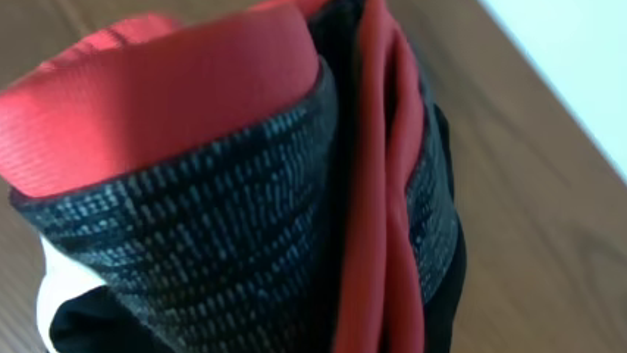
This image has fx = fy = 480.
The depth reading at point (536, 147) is 48.2cm.
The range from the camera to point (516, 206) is 45.9cm.
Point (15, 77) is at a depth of 36.4cm.
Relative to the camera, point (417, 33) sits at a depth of 47.4cm.
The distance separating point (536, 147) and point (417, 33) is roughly 17.0cm.
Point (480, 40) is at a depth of 49.4cm.
